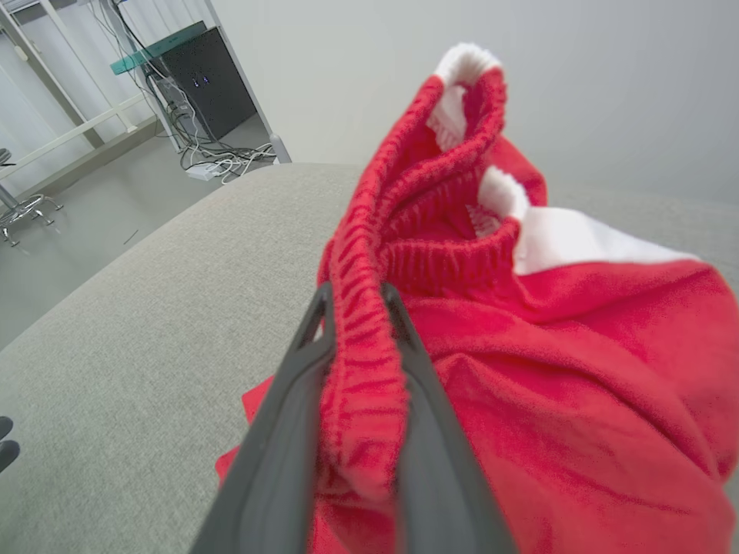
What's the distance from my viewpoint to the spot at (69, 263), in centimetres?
143.1 centimetres from the camera.

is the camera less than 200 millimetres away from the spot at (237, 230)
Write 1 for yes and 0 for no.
0

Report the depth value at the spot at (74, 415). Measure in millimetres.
Close to 252 millimetres.

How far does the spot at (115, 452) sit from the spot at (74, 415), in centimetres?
Around 6.7 centimetres, point to point.

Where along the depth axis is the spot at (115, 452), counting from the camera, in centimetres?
21.5 centimetres or so.

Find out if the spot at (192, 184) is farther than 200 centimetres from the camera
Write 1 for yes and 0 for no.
0

